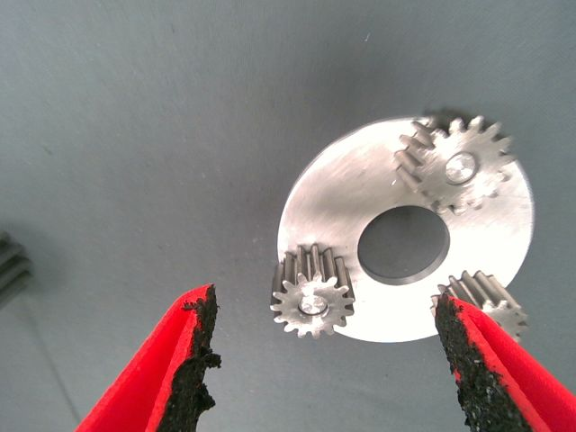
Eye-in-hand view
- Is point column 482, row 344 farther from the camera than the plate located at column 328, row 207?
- No.
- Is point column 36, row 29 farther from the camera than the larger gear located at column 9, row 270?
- No.
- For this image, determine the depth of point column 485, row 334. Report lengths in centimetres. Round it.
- 8 centimetres.
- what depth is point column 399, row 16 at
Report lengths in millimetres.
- The depth is 150 millimetres.
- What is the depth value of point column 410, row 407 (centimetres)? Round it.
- Approximately 26 centimetres.
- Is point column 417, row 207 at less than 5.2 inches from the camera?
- No.
